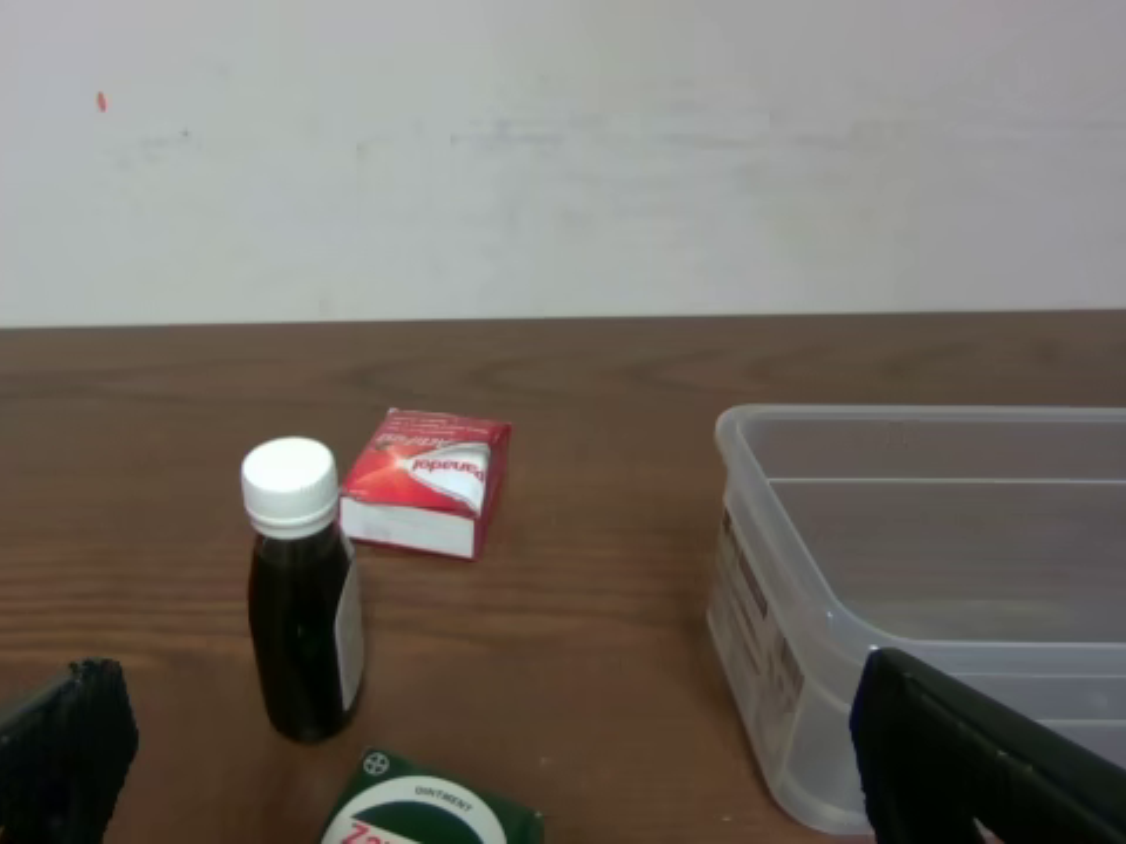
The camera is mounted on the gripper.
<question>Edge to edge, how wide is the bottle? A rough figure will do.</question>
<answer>4 centimetres.</answer>
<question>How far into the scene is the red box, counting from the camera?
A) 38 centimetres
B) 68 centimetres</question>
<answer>A</answer>
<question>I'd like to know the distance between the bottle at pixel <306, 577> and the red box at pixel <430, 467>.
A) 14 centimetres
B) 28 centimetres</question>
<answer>A</answer>
